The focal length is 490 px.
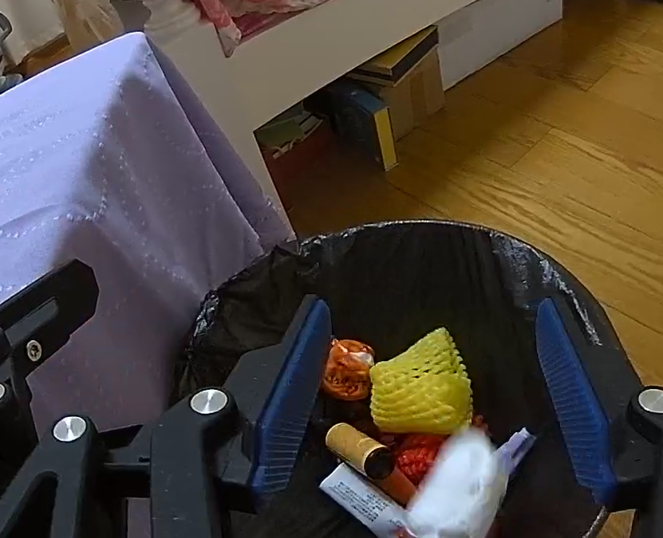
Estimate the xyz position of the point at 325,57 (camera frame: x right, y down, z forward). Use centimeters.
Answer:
(-2.3, -40.0, 88.3)

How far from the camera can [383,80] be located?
98.6cm

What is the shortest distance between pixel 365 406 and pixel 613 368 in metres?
0.281

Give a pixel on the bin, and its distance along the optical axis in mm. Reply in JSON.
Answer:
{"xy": [514, 261], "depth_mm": 303}

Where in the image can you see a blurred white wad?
[460, 496]

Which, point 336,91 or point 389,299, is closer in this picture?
point 389,299

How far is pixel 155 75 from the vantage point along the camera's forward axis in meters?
0.367

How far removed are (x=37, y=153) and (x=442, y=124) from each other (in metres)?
1.017

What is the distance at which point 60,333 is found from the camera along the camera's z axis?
12.3 cm

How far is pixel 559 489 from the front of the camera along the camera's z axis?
23.3 cm

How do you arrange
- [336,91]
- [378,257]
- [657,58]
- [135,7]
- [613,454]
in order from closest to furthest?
[613,454] → [378,257] → [135,7] → [336,91] → [657,58]

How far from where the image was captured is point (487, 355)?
12.77 inches

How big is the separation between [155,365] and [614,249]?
0.819m

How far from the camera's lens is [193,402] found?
83 mm

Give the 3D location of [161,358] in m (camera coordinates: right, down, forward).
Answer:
(-0.112, 0.060, 0.307)

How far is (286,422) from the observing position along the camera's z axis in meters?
0.086

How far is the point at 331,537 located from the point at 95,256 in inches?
8.37

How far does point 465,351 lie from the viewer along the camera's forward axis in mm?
338

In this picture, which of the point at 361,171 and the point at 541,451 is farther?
the point at 361,171
